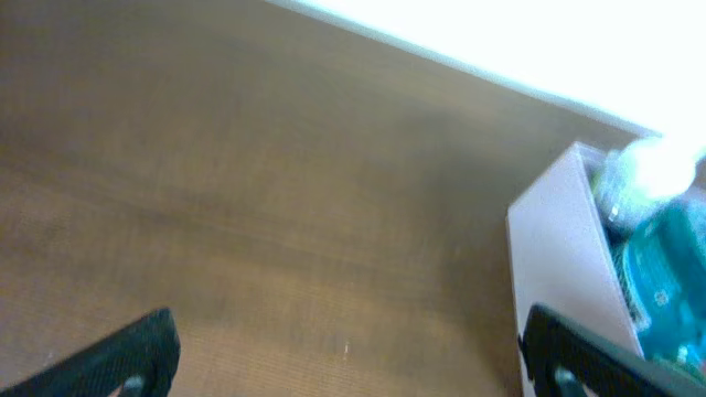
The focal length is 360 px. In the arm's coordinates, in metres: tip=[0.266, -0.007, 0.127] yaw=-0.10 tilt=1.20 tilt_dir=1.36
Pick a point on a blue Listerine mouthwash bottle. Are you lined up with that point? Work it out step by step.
Blue Listerine mouthwash bottle: pixel (660, 258)
Where the gripper would land if lowered straight down: below the image
Gap right in the image ≈ 0.184 m
Gap up in the image ≈ 0.069 m
Image right, in the arm's axes = (cos(yaw), sin(yaw)) = (cos(-0.10), sin(-0.10)) = (0.995, -0.100)
Image up, in the arm's axes = (-sin(yaw), cos(yaw)) = (0.100, 0.995)
Move = gap right · image right + gap up · image up = 0.184 · (0.995, -0.100) + 0.069 · (0.100, 0.995) = (0.190, 0.050) m
Target = tip + move = (0.266, -0.007) + (0.190, 0.050) = (0.456, 0.043) m
Distance to move = √(0.190² + 0.050²) = 0.196 m
Lined up (within 0.02 m)? 0.196 ≥ 0.02, so no
